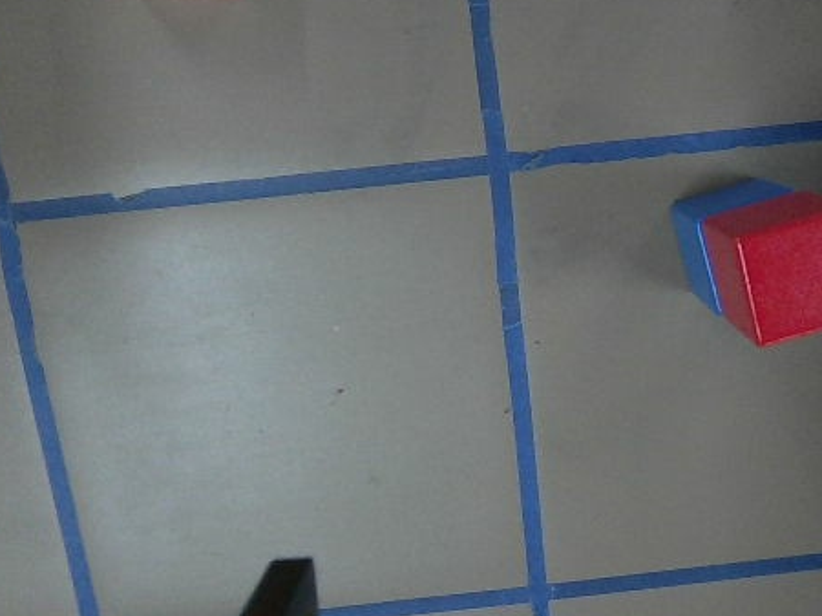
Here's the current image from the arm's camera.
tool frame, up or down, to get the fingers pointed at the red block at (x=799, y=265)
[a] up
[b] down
a
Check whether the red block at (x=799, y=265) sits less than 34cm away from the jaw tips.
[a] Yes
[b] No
a
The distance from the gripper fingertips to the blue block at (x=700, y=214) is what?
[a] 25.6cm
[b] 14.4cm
a
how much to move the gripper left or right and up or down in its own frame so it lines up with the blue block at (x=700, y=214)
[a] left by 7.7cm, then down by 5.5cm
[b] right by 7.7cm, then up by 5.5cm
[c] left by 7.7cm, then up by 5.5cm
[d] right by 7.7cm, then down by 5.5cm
b
